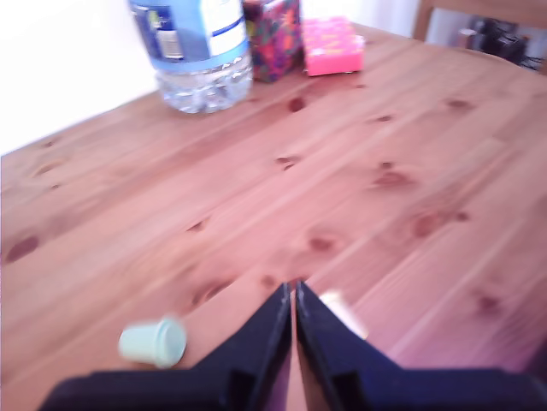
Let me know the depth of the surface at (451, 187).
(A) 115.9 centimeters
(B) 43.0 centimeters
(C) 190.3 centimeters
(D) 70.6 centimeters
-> (B) 43.0 centimeters
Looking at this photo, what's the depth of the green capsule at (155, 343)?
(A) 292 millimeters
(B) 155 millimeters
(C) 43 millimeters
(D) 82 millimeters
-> (A) 292 millimeters
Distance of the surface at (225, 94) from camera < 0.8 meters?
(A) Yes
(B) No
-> (A) Yes
